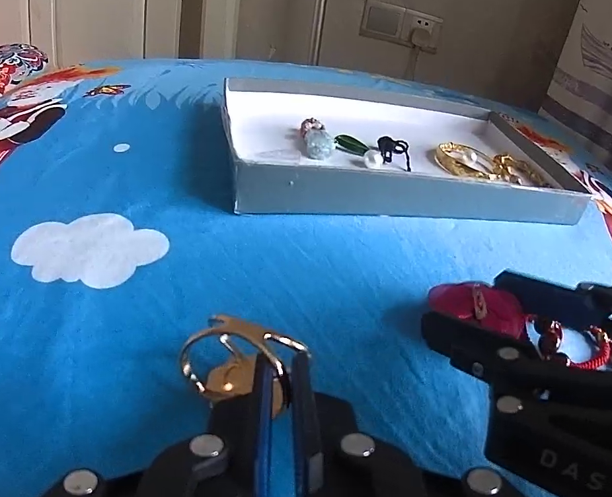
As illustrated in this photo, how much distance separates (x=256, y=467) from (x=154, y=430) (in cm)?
7.2

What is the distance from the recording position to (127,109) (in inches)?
13.26

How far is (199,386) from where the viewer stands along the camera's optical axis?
14.2 cm

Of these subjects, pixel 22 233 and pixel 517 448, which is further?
pixel 22 233

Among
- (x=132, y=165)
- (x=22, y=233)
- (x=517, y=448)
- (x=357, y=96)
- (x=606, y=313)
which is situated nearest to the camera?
(x=517, y=448)

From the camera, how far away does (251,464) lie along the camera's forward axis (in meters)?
0.073

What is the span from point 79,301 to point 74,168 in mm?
134

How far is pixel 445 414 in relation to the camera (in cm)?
15.0

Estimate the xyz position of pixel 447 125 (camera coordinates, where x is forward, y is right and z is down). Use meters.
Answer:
(0.405, 0.153, -0.133)

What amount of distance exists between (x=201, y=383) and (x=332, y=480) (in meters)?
0.086

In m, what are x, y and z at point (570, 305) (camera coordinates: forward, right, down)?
(0.155, 0.120, 0.024)

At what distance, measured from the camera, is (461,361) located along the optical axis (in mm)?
141

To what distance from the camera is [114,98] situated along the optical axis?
352 millimetres

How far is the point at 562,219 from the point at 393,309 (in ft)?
0.684

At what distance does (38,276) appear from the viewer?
0.171 meters

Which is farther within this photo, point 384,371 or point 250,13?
point 250,13

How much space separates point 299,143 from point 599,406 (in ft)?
0.891

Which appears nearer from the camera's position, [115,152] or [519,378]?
[519,378]

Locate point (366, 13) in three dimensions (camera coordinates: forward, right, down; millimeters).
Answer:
(778, 138, -514)

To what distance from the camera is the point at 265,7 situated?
776 mm

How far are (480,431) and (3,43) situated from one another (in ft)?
3.911

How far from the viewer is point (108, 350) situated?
0.148 metres

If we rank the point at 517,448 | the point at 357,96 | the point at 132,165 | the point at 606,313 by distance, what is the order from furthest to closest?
the point at 357,96 → the point at 132,165 → the point at 606,313 → the point at 517,448
